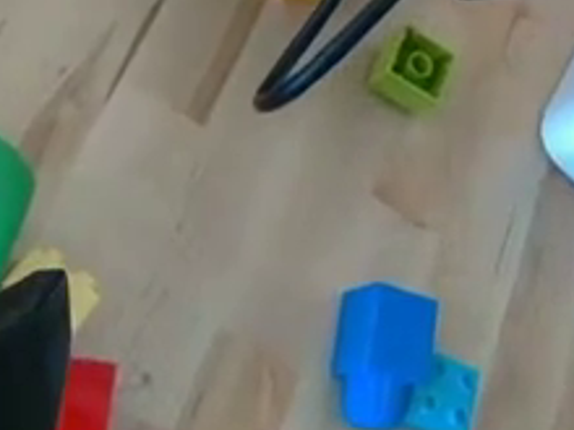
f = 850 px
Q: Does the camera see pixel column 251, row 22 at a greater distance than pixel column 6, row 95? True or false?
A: true
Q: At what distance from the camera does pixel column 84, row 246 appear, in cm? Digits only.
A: 35.1
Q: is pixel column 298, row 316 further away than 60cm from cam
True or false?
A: false
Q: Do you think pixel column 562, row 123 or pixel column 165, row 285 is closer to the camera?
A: pixel column 165, row 285
